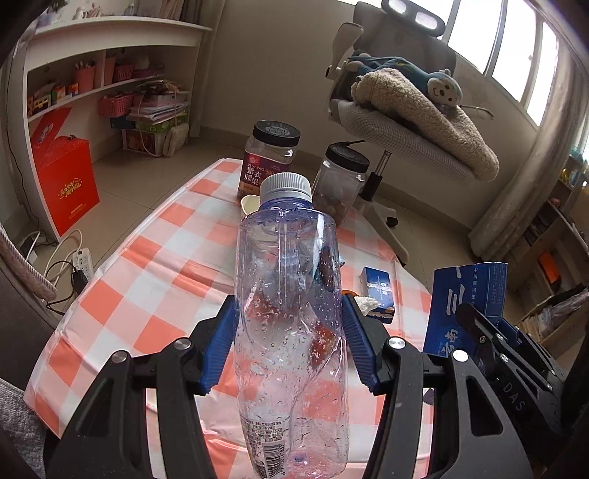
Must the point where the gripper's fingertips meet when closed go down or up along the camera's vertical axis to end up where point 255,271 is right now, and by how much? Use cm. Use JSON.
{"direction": "up", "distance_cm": 2.1}

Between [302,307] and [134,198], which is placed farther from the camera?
[134,198]

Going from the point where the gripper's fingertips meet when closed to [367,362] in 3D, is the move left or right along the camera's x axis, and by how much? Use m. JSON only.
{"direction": "right", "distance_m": 0.029}

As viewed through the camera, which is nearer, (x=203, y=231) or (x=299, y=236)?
(x=299, y=236)

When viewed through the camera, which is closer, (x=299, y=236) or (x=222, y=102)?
(x=299, y=236)

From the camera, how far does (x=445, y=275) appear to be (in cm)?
16.0

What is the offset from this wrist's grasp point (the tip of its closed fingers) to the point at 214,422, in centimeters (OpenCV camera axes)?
(-8.5, 16.8, 5.9)

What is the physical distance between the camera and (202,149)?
3.979 feet

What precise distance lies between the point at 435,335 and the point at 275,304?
6.29 inches

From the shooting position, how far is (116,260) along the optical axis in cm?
29.4

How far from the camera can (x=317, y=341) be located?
100 mm

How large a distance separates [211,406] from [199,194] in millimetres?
417

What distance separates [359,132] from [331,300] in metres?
0.49

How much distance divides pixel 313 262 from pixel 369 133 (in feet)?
1.54

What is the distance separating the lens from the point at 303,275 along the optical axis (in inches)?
4.36

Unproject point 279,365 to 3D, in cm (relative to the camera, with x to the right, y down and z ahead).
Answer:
(-0.5, 5.6, 9.4)

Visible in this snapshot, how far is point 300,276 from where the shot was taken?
0.361 ft

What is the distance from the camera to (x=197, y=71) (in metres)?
0.93

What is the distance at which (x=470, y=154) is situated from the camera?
45.6 cm

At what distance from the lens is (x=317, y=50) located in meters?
0.87

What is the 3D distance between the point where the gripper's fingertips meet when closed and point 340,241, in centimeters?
36.2

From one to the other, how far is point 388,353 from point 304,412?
0.169 ft

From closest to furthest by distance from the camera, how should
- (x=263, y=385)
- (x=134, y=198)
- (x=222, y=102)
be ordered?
(x=263, y=385) < (x=134, y=198) < (x=222, y=102)

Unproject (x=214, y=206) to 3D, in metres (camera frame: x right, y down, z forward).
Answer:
(-0.158, -0.078, 0.452)

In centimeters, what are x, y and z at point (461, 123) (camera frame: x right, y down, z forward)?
(50.9, -35.7, 45.6)

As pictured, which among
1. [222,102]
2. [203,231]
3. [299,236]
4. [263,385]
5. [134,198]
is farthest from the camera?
[222,102]

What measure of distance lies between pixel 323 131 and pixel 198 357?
1330 millimetres
